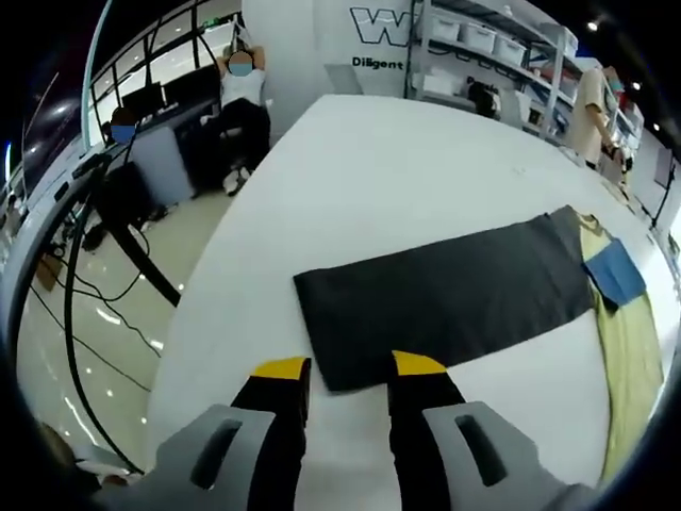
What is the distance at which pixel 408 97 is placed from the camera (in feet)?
6.380

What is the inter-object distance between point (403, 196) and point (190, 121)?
1801 mm

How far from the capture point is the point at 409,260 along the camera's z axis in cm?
17.9

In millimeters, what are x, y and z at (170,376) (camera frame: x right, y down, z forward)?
(-126, 87, 107)

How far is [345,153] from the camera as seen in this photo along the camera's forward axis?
31.6 centimetres

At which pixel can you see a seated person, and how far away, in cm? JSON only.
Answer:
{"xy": [243, 101], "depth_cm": 129.1}

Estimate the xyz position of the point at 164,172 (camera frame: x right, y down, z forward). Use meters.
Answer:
(-1.384, -0.627, 1.220)

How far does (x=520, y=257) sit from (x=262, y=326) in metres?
0.242

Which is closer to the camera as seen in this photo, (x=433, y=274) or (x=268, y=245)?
(x=433, y=274)

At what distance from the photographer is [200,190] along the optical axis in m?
1.545

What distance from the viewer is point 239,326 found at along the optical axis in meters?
0.141

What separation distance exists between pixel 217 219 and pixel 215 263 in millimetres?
1500

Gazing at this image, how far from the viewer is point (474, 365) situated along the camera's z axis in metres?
0.120

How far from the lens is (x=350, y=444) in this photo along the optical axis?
9.3cm

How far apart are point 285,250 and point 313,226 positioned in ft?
0.120

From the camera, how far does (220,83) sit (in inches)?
51.09

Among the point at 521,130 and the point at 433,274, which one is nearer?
the point at 433,274

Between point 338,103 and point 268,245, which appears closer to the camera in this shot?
point 268,245
